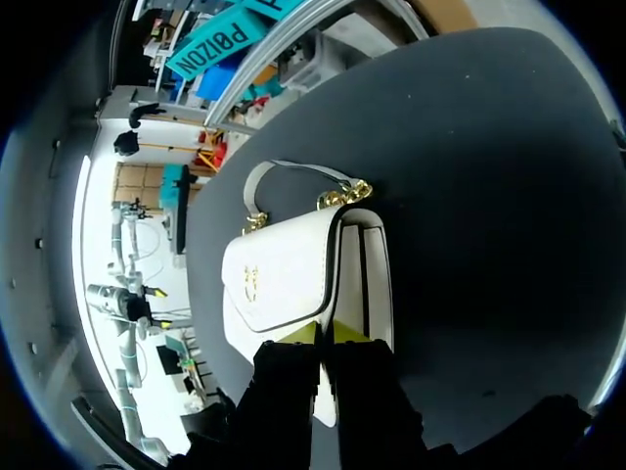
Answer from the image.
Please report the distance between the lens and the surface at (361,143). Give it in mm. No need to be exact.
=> 158 mm.
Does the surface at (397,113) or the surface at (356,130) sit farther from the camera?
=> The surface at (356,130).
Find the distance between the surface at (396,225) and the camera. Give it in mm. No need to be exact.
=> 138 mm.
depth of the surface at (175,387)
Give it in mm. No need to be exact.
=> 2242 mm.
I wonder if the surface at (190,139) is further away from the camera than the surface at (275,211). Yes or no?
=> Yes.
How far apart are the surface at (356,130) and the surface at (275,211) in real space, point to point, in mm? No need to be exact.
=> 137 mm.
